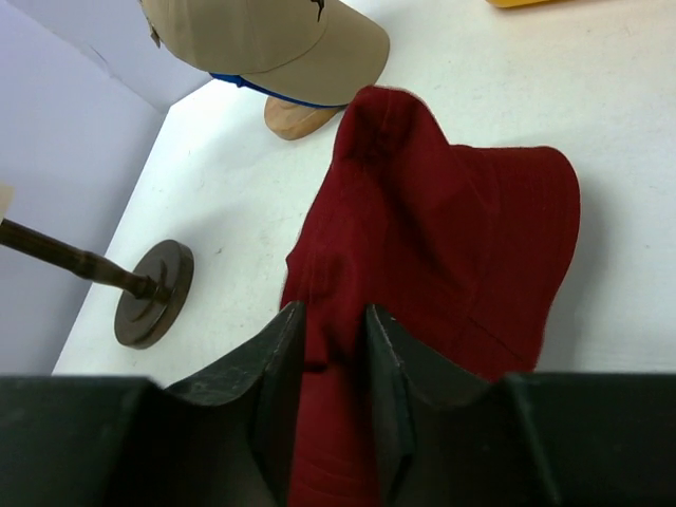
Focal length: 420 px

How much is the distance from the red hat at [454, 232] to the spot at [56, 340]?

822 millimeters

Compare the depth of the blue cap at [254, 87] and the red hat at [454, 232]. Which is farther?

The blue cap

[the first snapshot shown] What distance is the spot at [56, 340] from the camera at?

756 millimeters

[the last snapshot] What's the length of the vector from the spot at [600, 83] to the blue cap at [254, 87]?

330 millimeters

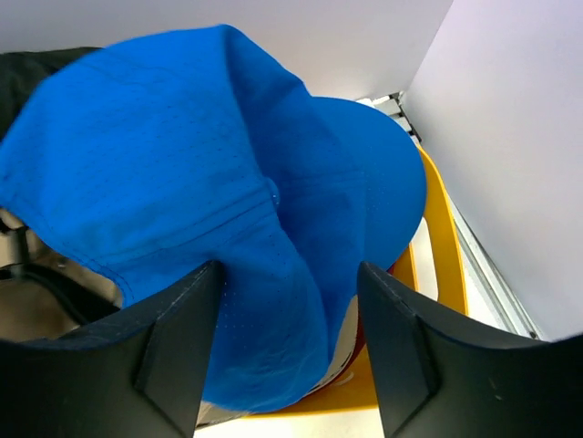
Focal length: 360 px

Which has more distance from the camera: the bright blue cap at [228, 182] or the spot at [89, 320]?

The spot at [89, 320]

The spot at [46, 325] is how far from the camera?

174 millimeters

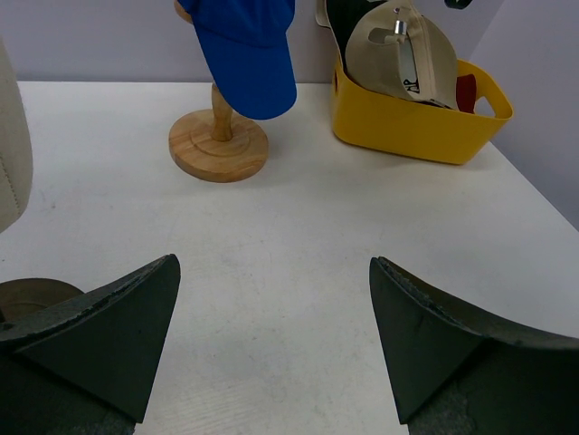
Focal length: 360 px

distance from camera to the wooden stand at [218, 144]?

541 millimeters

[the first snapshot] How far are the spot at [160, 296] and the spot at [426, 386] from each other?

518 millimeters

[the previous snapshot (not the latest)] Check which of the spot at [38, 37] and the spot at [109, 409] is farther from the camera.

The spot at [38, 37]

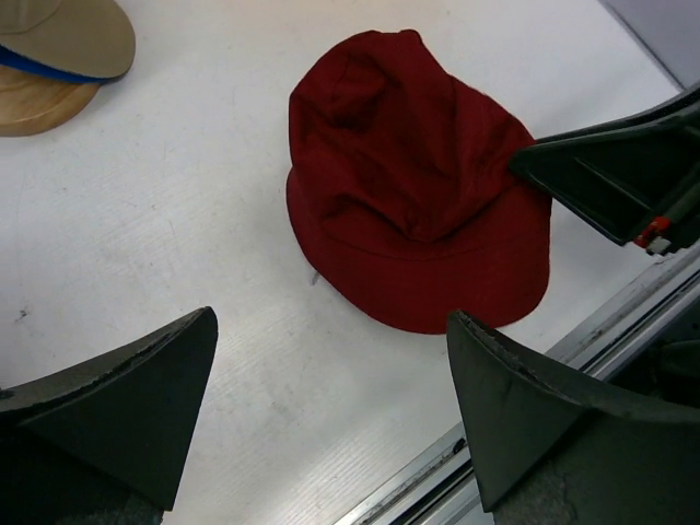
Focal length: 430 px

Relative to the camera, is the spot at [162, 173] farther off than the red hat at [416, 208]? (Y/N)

Y

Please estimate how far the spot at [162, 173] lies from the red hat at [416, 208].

247 millimeters

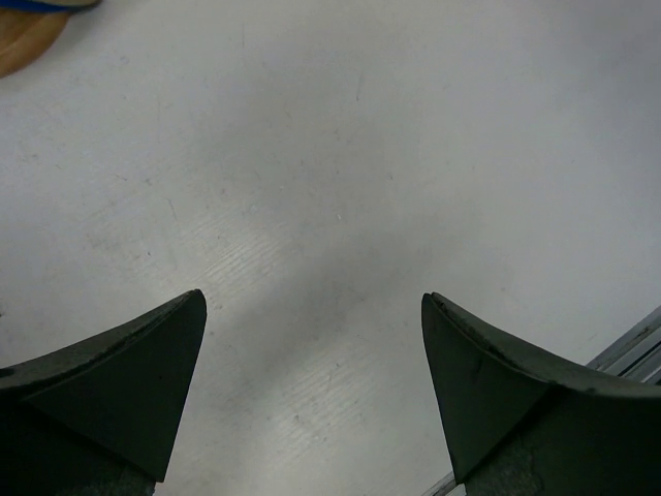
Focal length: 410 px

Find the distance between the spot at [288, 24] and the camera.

323 millimeters

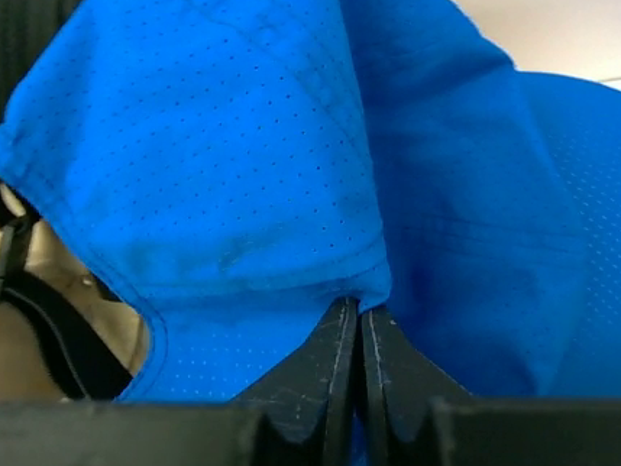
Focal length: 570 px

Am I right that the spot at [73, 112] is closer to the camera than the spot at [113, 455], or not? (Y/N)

N

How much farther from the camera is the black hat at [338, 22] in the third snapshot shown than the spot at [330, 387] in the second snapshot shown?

332 millimeters

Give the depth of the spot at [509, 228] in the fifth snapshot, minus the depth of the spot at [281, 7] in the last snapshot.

199 millimeters

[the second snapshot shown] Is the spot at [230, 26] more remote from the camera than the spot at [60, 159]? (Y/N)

Y

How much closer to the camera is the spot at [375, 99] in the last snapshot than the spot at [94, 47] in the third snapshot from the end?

216 millimeters

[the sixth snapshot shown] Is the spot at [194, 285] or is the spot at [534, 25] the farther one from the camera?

The spot at [534, 25]

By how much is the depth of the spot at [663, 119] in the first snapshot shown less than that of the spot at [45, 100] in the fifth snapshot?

42 millimeters

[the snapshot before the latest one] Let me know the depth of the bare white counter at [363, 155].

323 millimeters

